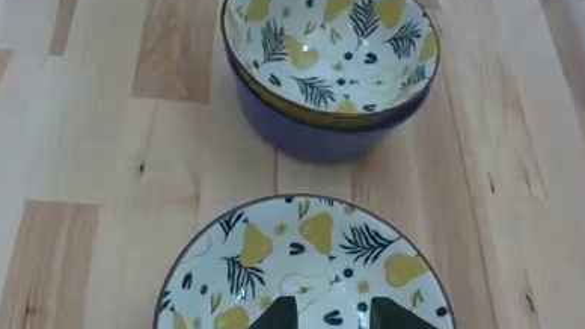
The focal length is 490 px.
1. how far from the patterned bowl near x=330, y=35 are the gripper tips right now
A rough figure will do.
24 cm
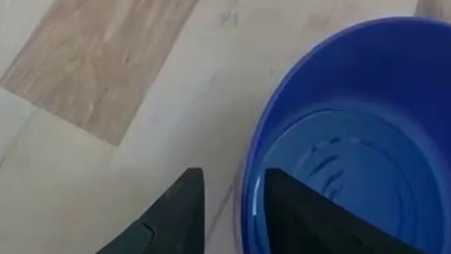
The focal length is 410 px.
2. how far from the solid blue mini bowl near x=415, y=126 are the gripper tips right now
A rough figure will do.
9 cm
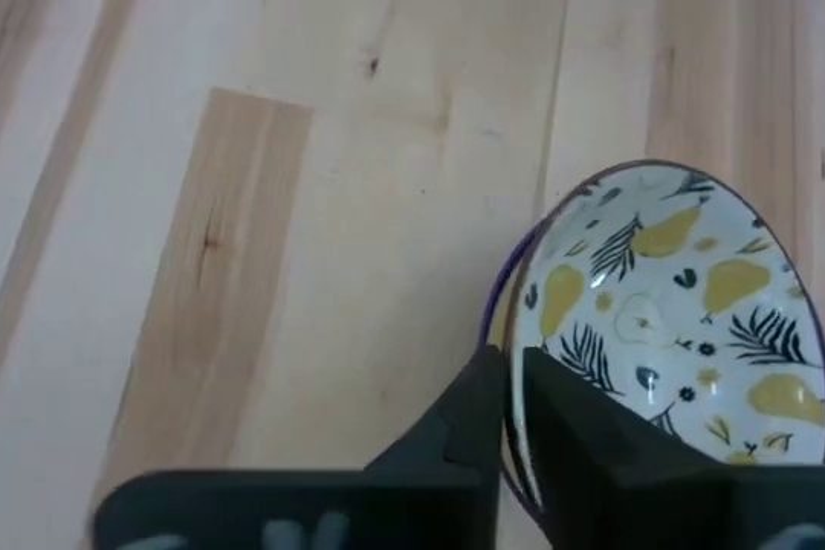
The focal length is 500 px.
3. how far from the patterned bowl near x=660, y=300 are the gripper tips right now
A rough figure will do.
6 cm
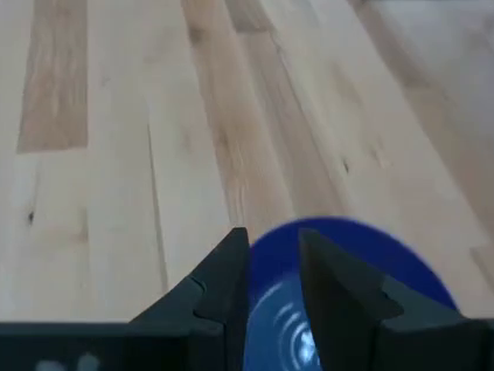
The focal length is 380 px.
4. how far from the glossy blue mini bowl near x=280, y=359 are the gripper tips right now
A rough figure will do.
11 cm
